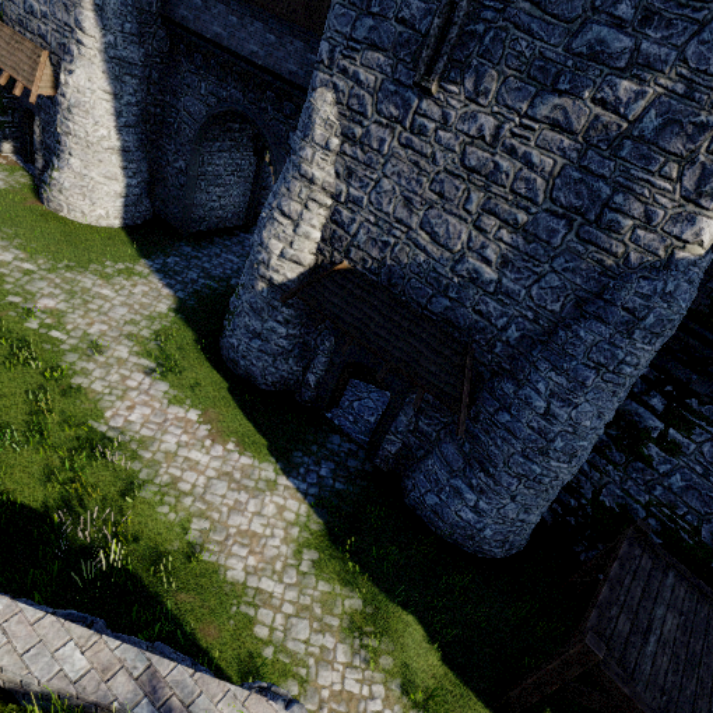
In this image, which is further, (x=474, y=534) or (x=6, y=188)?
(x=6, y=188)

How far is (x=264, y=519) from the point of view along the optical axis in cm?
1178

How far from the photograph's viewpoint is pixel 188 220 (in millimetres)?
20623

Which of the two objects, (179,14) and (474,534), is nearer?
(474,534)

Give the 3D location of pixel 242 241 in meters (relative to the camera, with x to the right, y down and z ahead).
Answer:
(-5.82, -5.96, 22.73)

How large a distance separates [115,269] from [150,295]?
6.64 ft

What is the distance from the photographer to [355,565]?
1135 centimetres

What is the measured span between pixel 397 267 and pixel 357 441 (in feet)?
20.0

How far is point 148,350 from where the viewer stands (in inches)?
585

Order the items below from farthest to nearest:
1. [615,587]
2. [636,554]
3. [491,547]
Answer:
[491,547]
[636,554]
[615,587]

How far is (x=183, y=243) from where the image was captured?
809 inches

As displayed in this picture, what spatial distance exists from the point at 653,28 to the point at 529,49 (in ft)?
6.84

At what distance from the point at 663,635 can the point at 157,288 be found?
1796cm

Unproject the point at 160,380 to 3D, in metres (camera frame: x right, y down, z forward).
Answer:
(-6.04, 0.71, 14.06)

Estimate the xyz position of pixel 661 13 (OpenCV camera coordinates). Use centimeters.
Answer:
(519, -583, 706)

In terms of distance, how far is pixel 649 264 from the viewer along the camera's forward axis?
853cm

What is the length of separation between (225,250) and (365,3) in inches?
540

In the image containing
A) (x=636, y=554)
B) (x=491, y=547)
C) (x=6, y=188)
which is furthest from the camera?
(x=6, y=188)

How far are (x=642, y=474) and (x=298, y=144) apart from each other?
41.4 ft

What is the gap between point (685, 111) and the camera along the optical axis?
7.37 metres

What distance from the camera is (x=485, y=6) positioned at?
841 cm

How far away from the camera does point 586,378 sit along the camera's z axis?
961 centimetres

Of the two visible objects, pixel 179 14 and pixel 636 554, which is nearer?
pixel 636 554
